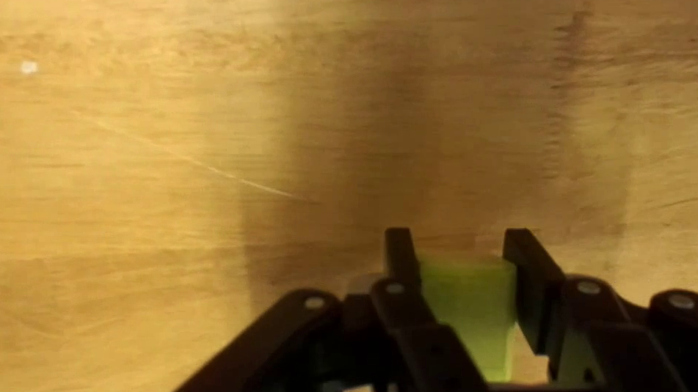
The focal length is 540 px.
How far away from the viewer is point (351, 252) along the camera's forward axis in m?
0.202

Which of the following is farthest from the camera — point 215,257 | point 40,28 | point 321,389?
point 215,257

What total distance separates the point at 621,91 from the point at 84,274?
0.669 feet

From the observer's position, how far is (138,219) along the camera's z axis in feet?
0.643

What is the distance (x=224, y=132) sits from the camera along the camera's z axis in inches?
7.38

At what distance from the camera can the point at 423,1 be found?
176 mm

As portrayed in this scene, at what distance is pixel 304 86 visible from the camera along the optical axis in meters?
0.183

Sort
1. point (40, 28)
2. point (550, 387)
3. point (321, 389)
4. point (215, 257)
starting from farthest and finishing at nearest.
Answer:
point (215, 257) > point (40, 28) > point (321, 389) > point (550, 387)

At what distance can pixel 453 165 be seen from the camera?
193 mm

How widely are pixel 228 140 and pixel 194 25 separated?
0.125 ft

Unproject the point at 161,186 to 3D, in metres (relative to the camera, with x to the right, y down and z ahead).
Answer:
(-0.066, -0.003, 0.193)

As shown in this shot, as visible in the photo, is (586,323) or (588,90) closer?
(586,323)

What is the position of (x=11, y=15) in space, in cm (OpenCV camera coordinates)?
(-10.5, -5.6, 17.5)

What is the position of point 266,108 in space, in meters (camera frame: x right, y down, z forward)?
(-0.028, -0.030, 0.185)

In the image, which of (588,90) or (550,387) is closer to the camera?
(550,387)

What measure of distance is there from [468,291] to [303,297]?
54 mm

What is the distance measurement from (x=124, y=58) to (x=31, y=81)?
3.1 centimetres

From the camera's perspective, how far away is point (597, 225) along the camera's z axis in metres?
0.201

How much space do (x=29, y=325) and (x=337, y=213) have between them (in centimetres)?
12.5

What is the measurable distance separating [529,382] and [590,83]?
0.124 meters

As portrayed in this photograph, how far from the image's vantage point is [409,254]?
14.6cm

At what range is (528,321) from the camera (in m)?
0.145

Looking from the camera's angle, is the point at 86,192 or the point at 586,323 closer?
the point at 586,323
